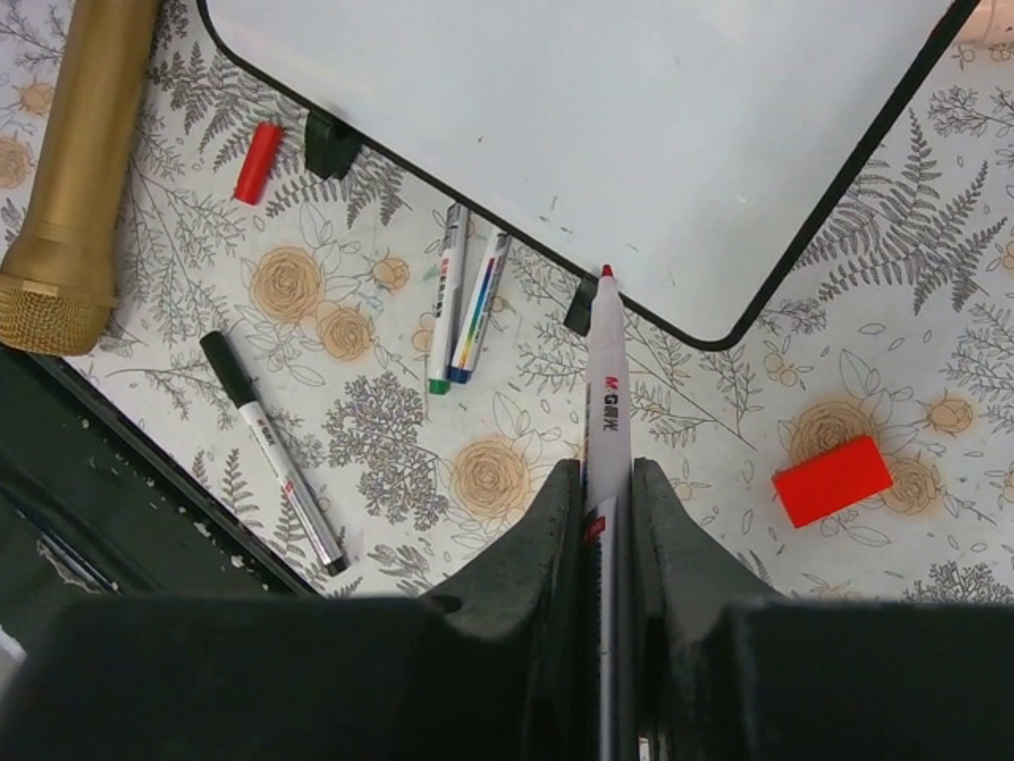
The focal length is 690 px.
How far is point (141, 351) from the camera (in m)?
0.37
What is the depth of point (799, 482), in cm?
32.4
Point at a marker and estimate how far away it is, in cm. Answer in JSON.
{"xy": [233, 379], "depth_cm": 35.3}
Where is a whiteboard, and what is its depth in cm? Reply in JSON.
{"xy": [645, 127], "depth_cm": 25.3}
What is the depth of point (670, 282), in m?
0.30
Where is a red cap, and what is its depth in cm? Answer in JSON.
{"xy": [262, 151], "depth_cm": 34.8}
